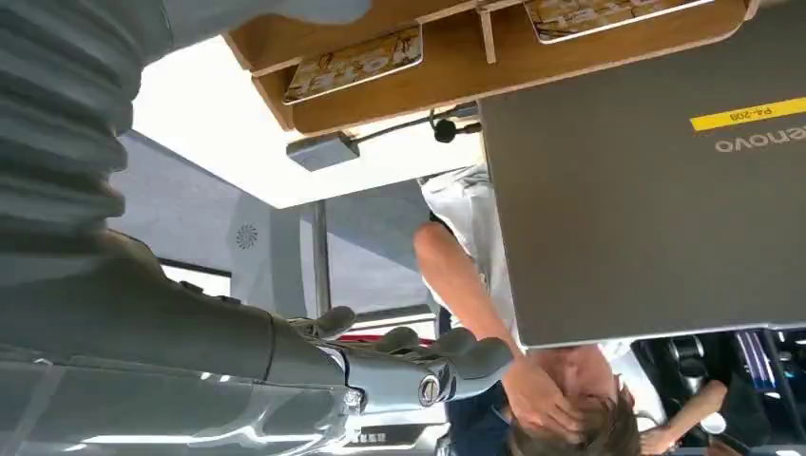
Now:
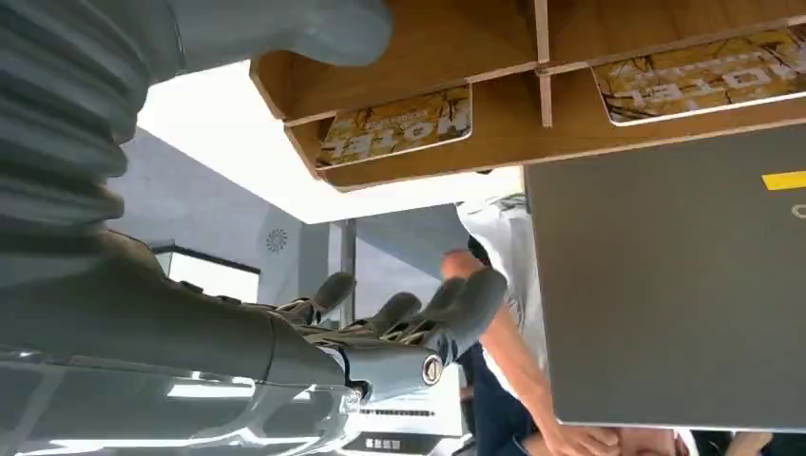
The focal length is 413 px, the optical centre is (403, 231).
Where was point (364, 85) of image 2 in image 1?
[325, 32]
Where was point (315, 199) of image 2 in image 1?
[283, 178]
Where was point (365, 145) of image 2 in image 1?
[329, 81]
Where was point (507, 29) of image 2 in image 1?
out of view
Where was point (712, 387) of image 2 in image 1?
[654, 302]
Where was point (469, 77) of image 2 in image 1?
[418, 18]
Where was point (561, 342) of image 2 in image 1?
[522, 278]
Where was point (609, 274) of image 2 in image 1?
[562, 214]
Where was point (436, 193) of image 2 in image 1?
[403, 168]
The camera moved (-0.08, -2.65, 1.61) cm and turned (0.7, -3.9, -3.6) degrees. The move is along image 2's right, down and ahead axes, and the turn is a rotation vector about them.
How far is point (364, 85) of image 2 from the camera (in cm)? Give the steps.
Same point in image 1: (325, 32)
Lens distortion: small
With the camera's turn undone = (325, 32) rotated by (-0.7, 3.9, 3.6) degrees = (366, 36)
Parallax in y = 36 − 85 = -49 px
Pixels from centre = 36 − 231 = -195 px
Depth = (focal length × move down − pixels from centre × move ahead) / parallax = (413 × (-2.65) − (-195) × 1.61) / (-49) = (-1094.45 − (-313.95)) / (-49) = -780.5 / (-49) = 15.9 cm
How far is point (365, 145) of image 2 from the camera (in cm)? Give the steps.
Same point in image 1: (329, 81)
Lens distortion: small
With the camera's turn undone = (329, 81) rotated by (-0.7, 3.9, 3.6) degrees = (367, 85)
Parallax in y = 85 − 145 = -60 px
Pixels from centre = 85 − 231 = -146 px
Depth = (focal length × move down − pixels from centre × move ahead) / parallax = (413 × (-2.65) − (-146) × 1.61) / (-60) = (-1094.45 − (-235.06)) / (-60) = -859.39 / (-60) = 14.3 cm
